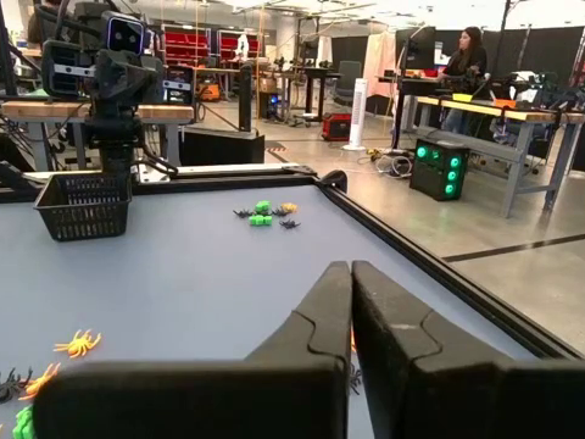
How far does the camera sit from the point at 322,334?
0.066m

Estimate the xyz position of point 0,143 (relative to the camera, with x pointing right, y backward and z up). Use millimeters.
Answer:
(-1339, -1866, 350)

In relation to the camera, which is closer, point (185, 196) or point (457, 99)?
point (185, 196)

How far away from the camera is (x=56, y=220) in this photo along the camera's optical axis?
1.664 feet

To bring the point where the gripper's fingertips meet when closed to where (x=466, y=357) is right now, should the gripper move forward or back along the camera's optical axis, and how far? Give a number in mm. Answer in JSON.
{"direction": "back", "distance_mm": 51}

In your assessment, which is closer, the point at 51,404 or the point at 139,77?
the point at 51,404

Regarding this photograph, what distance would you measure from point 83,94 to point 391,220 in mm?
2654

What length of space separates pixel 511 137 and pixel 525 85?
401 mm

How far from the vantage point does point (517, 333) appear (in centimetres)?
37.7

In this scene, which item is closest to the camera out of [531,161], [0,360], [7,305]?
[0,360]

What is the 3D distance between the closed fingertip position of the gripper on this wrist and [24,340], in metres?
0.350

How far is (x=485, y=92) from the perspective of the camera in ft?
10.703

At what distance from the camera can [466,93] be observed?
339.4 centimetres

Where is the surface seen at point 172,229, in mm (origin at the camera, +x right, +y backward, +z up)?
(-173, -582, -15)

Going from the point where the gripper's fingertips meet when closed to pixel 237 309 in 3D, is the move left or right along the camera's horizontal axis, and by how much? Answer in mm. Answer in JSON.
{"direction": "left", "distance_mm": 71}

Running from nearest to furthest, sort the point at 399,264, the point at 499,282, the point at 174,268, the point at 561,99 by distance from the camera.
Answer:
the point at 174,268, the point at 399,264, the point at 499,282, the point at 561,99

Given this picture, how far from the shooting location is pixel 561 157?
3.157m

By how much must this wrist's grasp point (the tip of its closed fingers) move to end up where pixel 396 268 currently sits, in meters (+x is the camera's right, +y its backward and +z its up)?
(0.118, -0.394, -0.045)

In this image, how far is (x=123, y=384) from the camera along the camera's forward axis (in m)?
0.035

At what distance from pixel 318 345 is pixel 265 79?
5295mm

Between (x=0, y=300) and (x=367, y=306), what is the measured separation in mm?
442

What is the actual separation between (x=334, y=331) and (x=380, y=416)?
0.081 ft

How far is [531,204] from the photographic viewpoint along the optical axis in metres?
3.456

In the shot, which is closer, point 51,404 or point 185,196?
point 51,404

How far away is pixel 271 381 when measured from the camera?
35 millimetres

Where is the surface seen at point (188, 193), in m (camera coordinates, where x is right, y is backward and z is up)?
(-0.191, -0.740, 0.048)

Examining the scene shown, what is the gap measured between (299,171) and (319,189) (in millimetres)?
80
